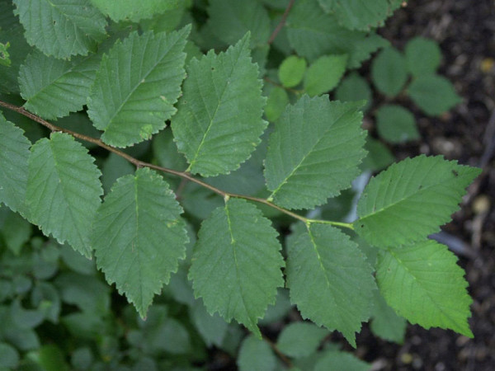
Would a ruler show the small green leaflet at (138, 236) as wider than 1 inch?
yes
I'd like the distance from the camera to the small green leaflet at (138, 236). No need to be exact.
It's roughly 16 inches from the lens.
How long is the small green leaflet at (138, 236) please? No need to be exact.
Probably 3 inches.
